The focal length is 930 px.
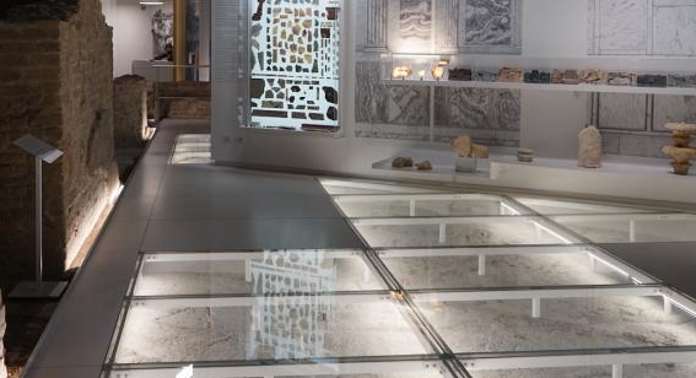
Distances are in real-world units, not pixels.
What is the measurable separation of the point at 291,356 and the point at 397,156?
23.3 feet

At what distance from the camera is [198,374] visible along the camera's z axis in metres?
4.40

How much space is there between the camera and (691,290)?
6.40 metres

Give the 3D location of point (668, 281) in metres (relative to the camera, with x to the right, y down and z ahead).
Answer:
(2.22, 0.64, 6.61)

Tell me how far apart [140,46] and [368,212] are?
70.3 feet

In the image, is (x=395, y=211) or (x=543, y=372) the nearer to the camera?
(x=543, y=372)

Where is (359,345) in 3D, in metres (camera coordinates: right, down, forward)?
(0.06, 0.83, 4.95)

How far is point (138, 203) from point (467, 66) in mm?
4231

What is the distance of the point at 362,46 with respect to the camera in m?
11.6

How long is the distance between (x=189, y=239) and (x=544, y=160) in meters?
4.76

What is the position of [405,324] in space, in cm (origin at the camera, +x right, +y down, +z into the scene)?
(33, 77, 531)

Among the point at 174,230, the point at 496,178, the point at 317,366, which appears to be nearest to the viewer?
the point at 317,366

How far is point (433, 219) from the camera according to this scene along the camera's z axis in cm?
880

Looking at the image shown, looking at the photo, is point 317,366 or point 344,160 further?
point 344,160

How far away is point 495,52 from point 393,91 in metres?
1.38

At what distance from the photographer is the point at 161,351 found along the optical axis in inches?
190

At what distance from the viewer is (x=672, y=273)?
22.6 feet

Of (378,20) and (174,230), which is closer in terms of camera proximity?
(174,230)

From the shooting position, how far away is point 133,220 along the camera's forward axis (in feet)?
28.0

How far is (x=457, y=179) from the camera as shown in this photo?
10882mm

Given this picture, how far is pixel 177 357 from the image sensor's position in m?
4.73

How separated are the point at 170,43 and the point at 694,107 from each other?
2083 centimetres

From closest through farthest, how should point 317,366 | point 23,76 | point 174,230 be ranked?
point 317,366, point 23,76, point 174,230
